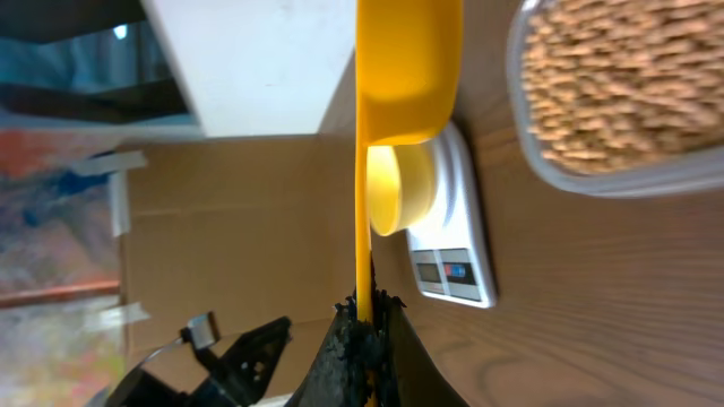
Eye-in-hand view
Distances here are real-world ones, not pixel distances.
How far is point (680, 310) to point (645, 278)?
23 mm
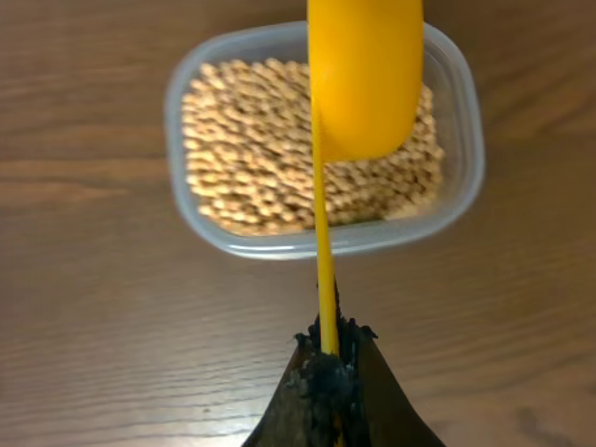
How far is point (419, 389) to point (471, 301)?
67 mm
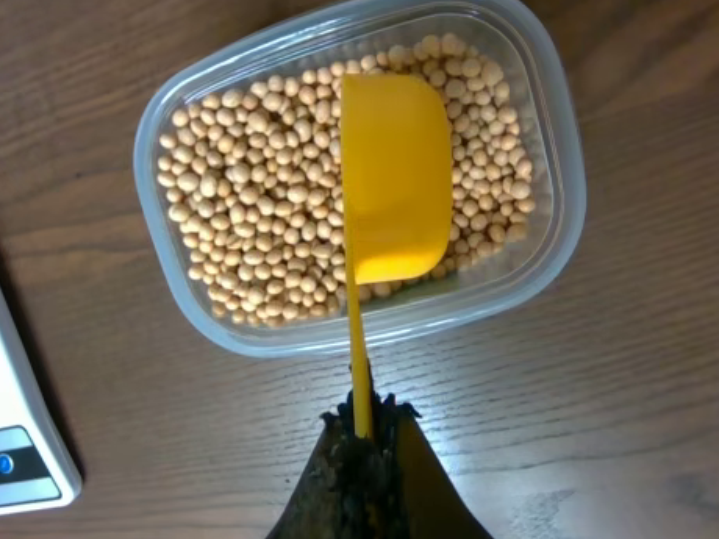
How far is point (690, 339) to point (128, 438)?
315 mm
